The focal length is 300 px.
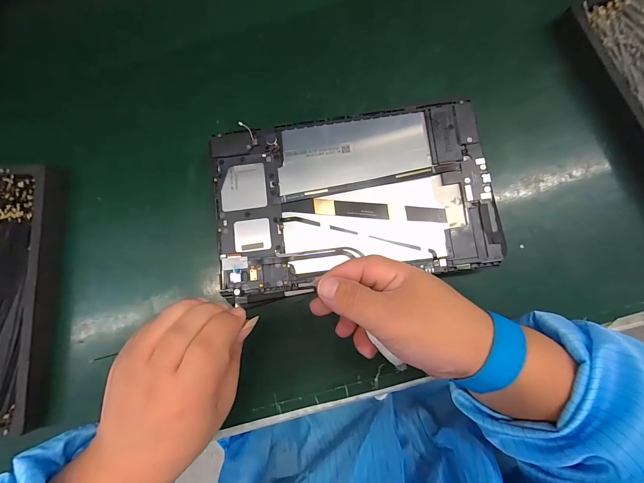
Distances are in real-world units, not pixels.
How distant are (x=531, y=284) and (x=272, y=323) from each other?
0.24 meters

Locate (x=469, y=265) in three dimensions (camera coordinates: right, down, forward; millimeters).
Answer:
(125, 20, 256)

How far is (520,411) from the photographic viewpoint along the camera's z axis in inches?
7.25

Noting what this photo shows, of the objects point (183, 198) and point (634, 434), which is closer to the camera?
point (634, 434)

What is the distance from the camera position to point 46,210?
0.29 m

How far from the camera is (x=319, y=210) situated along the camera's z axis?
0.882ft

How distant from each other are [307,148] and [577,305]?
10.75 inches

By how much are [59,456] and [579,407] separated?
0.999 ft

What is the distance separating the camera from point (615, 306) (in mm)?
267

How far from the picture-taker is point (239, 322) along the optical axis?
0.628 ft

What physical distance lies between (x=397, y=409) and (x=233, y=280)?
199mm

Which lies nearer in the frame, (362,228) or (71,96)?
(362,228)

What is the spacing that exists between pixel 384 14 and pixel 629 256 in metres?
0.33

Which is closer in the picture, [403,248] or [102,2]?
[403,248]

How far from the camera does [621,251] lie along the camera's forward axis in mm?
274

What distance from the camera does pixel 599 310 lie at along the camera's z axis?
0.871ft

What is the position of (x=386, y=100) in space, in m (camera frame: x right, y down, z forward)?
(0.066, -0.145, 0.311)

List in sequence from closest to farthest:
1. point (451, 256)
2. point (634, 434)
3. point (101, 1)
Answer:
point (634, 434) < point (451, 256) < point (101, 1)

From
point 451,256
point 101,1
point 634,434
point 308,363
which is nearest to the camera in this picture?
point 634,434

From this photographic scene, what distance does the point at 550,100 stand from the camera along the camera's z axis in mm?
298

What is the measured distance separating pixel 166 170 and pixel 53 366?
0.22 meters

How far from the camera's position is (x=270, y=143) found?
27.5cm

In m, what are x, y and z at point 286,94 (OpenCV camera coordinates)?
(-0.038, -0.154, 0.316)
